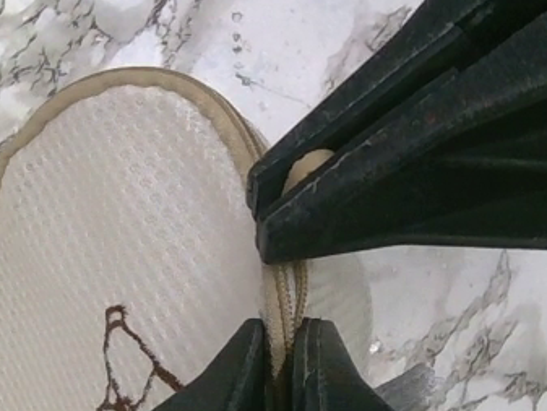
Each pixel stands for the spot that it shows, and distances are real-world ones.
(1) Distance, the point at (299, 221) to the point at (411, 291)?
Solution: Roughly 247 mm.
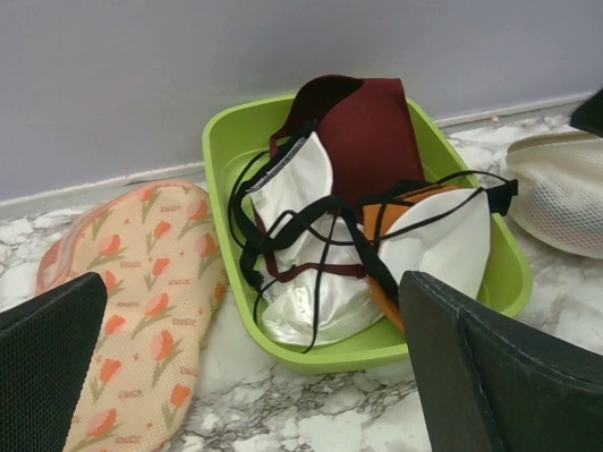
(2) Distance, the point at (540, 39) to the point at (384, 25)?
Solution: Roughly 249 mm.
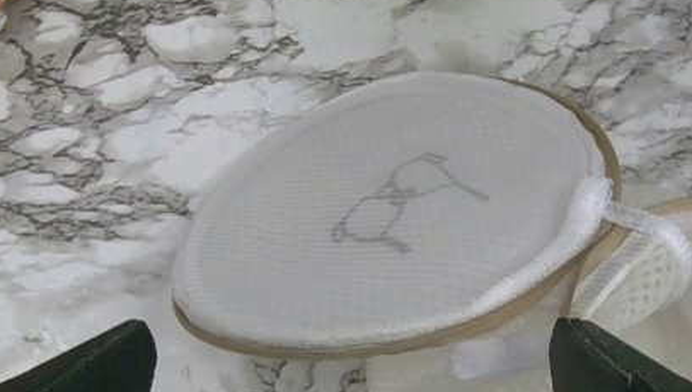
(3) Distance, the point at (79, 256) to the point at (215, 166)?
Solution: Roughly 67 mm.
